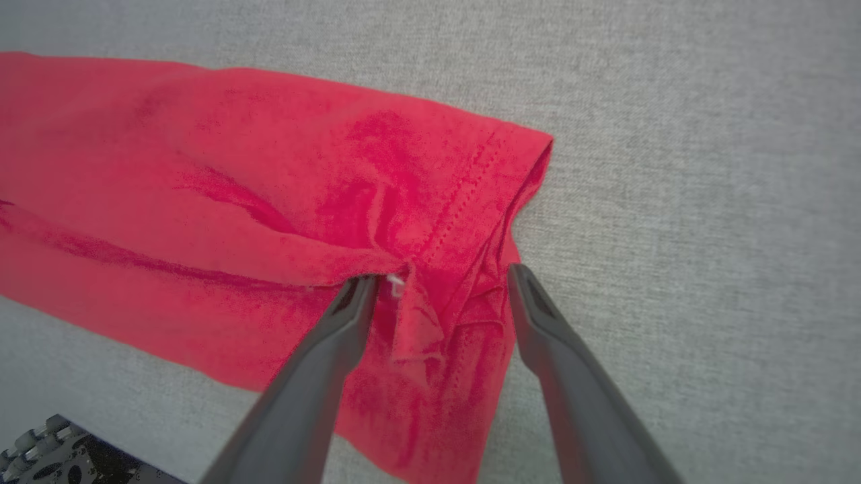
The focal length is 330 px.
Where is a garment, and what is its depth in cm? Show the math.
Position in the image: (213, 189)
Edge pixels: (222, 381), (281, 73)
Span in pixels = sqrt((281 - 222)^2 + (381 - 73)^2) = 314 px
Real span ≈ 12.8 cm
Distance = focal length * real span / span in pixels = 330 * 12.8 / 314 = 13.5 cm
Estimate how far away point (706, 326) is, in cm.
10.1
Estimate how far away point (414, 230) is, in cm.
11.4
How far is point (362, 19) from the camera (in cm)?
14.6
